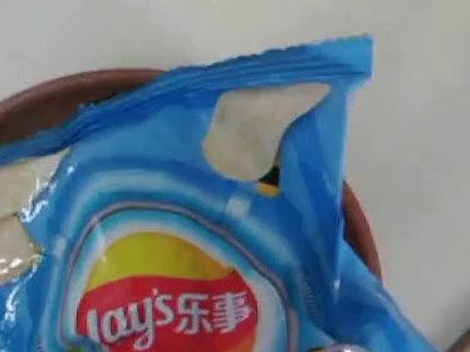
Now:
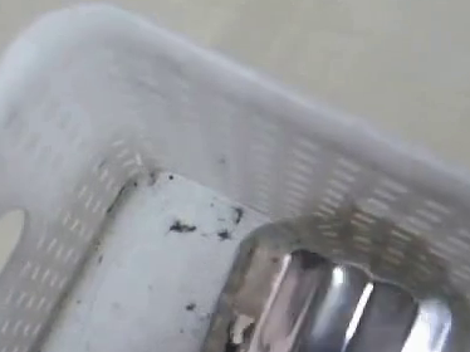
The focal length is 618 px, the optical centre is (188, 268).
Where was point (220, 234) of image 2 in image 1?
out of view
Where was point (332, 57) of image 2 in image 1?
out of view
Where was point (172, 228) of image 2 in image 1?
out of view
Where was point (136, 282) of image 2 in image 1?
out of view
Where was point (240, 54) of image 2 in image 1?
out of view
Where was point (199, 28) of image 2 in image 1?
out of view
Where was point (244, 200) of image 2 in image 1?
out of view
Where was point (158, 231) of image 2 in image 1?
out of view
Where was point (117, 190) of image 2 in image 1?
out of view
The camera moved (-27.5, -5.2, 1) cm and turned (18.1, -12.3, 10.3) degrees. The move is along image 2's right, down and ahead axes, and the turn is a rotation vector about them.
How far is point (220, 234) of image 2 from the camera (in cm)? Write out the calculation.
Same point in image 1: out of view, so can't triangulate
Depth by eye ≈ 21.3 cm
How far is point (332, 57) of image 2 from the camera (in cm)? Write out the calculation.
Same point in image 1: out of view, so can't triangulate
Depth by eye ≈ 21.5 cm
